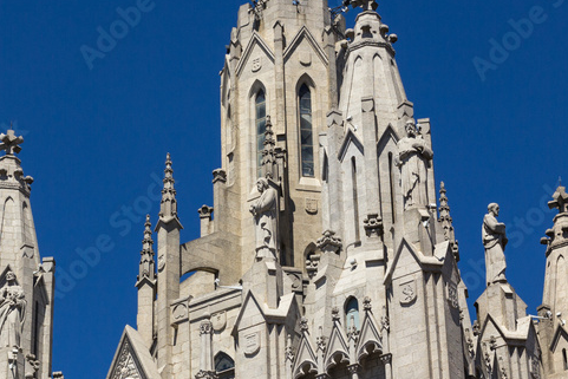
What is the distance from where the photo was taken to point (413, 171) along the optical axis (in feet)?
143

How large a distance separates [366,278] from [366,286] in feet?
0.94

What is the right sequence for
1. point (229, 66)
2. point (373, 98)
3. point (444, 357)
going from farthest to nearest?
point (229, 66) → point (373, 98) → point (444, 357)

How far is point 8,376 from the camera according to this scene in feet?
154

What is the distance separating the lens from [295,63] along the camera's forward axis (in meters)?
53.8

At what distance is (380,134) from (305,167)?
248 inches

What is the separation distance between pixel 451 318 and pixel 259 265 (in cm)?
530

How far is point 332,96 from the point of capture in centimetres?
5326

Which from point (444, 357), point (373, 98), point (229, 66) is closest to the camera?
point (444, 357)

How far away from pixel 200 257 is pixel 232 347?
3.86 meters

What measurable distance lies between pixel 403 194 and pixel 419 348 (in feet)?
16.0

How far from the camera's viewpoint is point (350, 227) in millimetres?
44860

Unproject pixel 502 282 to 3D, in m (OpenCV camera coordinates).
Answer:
(5.29, 2.26, 44.83)

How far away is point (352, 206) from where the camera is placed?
4531 centimetres

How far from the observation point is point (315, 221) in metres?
50.7

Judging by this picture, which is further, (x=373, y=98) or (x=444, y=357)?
(x=373, y=98)

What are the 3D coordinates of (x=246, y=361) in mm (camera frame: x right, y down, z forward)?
(-863, 3944, 42128)

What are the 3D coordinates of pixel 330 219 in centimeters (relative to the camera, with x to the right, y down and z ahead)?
(113, 73, 4550)

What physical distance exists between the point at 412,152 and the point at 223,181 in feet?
31.4

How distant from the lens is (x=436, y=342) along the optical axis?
131ft

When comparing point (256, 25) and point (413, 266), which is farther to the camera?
point (256, 25)

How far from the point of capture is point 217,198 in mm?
51946
